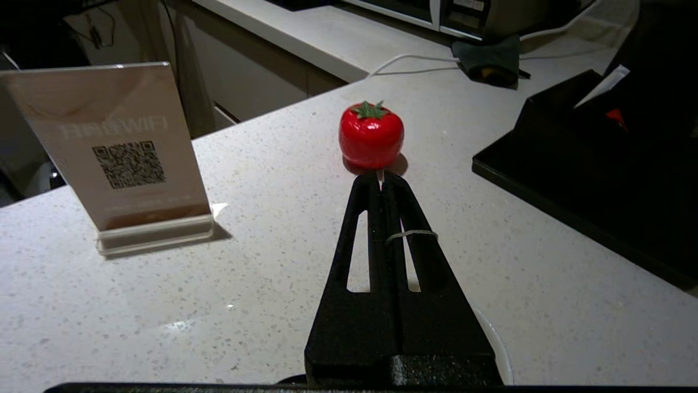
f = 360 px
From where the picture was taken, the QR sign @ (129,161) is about 29cm away.
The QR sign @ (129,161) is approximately 4cm in width.
